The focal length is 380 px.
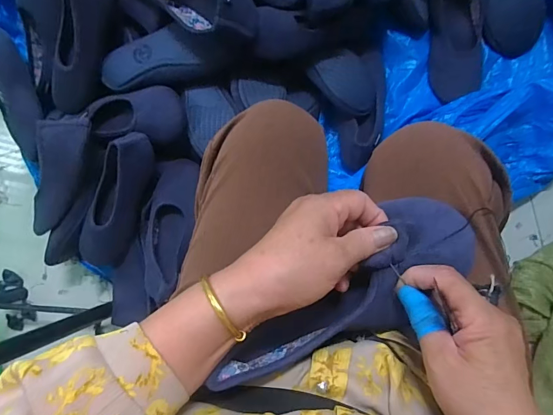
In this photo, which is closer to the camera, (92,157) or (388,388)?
(388,388)

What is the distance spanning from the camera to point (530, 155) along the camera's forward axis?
0.703 metres

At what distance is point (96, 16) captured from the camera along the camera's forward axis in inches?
27.09

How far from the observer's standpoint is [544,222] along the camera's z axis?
74.1 cm

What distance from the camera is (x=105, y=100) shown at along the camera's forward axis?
72.9cm

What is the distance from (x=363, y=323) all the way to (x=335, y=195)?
10.3 cm

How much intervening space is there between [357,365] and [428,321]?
6.7 centimetres

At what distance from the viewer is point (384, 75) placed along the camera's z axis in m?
0.782

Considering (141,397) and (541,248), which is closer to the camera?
(141,397)

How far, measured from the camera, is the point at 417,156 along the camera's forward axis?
323mm

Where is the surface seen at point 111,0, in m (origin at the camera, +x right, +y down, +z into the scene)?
(-0.276, -0.344, 0.691)

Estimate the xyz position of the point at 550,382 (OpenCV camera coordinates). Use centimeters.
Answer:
(54.4, 34.8, 69.4)

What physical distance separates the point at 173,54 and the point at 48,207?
0.359 meters

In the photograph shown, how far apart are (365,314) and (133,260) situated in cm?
56.8

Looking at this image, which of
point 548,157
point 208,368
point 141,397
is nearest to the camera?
point 141,397

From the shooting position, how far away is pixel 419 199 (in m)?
0.308

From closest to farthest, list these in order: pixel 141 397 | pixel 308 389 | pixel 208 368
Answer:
pixel 141 397, pixel 208 368, pixel 308 389

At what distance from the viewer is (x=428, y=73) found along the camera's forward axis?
0.771 meters

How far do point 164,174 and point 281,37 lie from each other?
0.321 m

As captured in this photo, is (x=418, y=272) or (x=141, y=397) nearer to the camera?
(x=141, y=397)

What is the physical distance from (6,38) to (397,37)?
75.1 cm

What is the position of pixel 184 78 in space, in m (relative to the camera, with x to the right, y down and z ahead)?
(-0.159, -0.224, 0.702)

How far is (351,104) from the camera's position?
2.443ft
